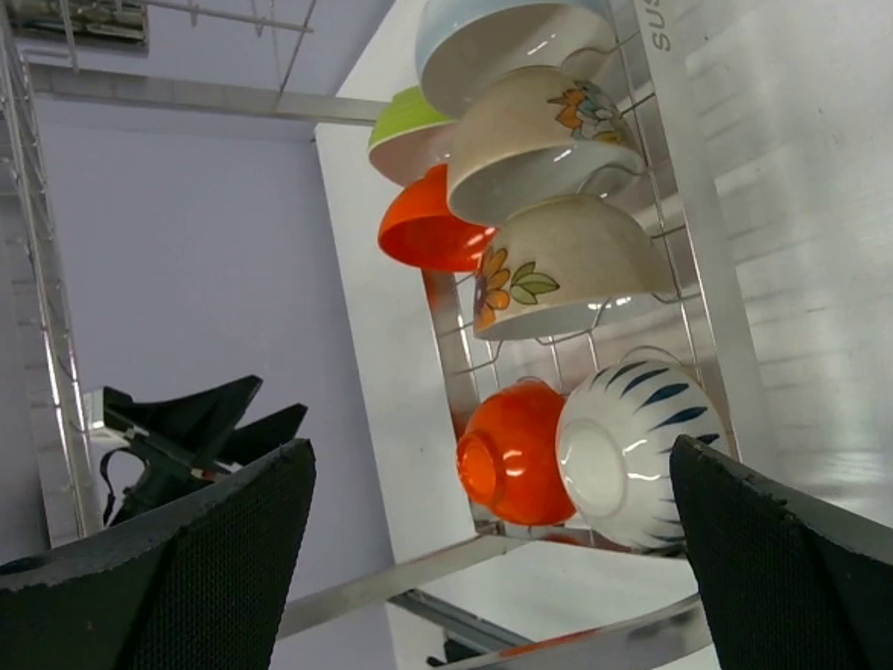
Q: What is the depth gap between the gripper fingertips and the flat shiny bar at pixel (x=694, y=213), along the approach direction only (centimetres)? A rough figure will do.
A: Roughly 16 centimetres.
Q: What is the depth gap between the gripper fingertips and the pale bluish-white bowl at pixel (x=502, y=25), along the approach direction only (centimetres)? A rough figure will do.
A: Roughly 26 centimetres.
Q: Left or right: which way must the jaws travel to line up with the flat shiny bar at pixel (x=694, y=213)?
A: Right!
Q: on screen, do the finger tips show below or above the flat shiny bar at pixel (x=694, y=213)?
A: Below.
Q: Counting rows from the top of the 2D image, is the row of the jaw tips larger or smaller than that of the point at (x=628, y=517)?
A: Smaller.
